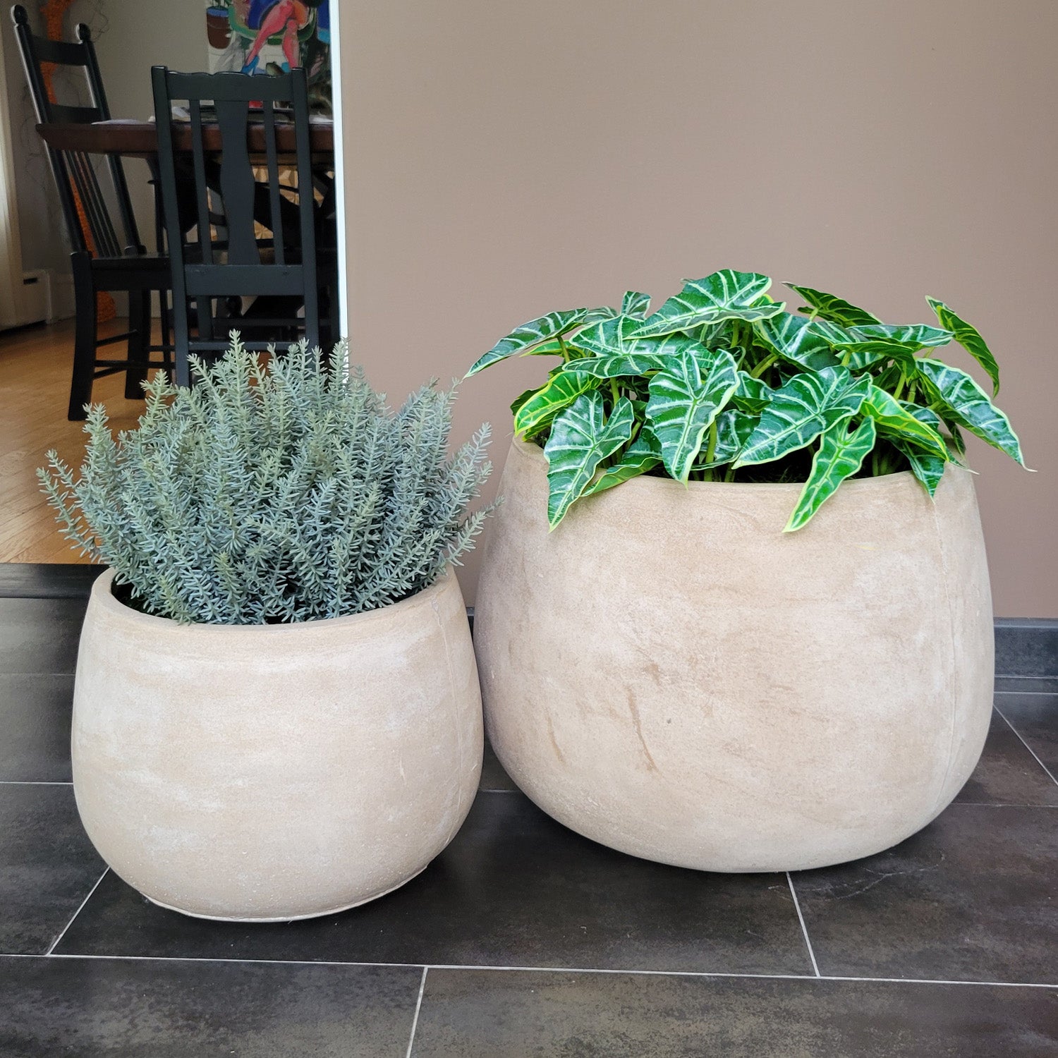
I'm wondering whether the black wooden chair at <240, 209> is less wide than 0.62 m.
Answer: Yep.
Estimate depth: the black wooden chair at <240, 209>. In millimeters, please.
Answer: Depth: 4568 mm.
